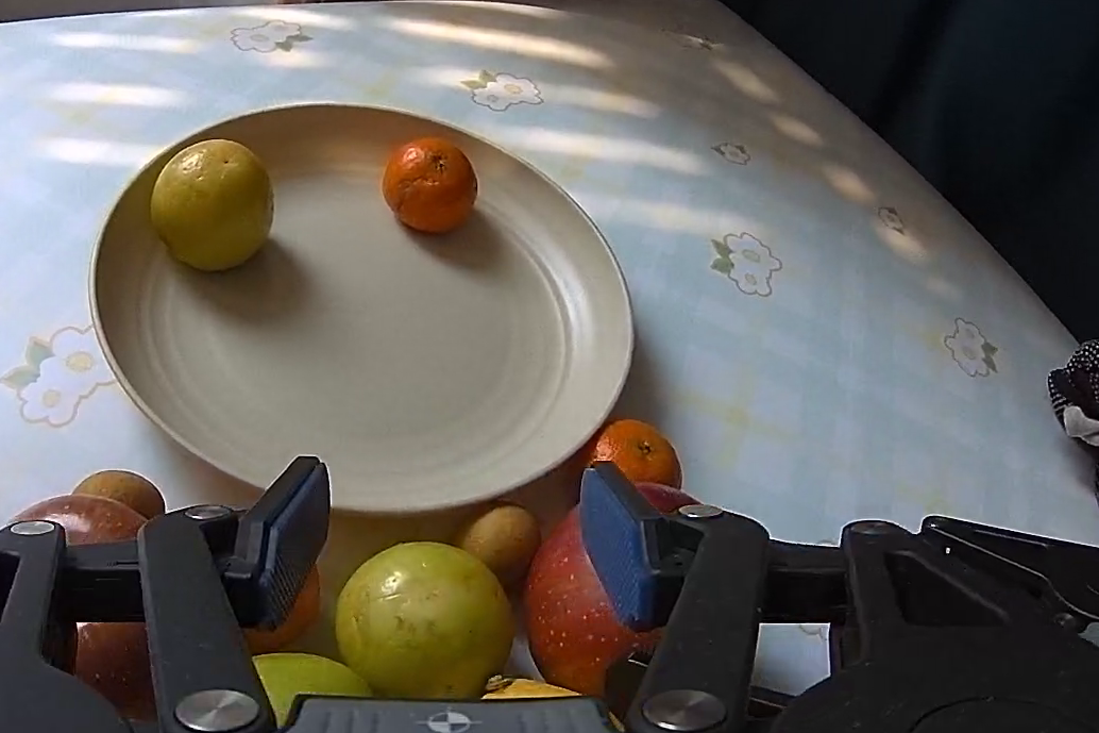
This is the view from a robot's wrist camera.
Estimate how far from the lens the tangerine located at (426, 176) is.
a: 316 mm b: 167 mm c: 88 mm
a
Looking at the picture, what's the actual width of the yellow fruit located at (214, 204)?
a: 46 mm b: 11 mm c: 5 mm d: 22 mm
a
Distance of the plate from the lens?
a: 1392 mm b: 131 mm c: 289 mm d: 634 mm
c
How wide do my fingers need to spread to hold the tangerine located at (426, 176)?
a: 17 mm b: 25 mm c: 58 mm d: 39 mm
d
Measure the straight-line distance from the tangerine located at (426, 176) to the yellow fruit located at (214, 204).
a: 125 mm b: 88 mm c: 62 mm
b
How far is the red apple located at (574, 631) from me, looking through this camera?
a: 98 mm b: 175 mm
b
